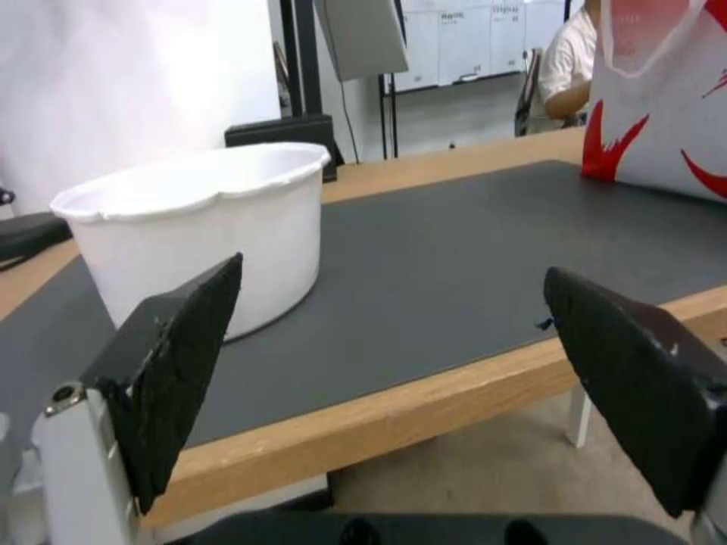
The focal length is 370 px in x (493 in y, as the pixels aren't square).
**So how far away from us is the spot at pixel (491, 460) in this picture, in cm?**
118.2 cm.

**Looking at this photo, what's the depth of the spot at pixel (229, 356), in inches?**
11.4 in.

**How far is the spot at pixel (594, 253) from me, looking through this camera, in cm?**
37.0 cm.

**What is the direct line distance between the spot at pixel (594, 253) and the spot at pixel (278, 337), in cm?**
31.7 cm.

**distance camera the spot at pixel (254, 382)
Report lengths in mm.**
264 mm.

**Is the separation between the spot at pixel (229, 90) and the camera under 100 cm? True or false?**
True.

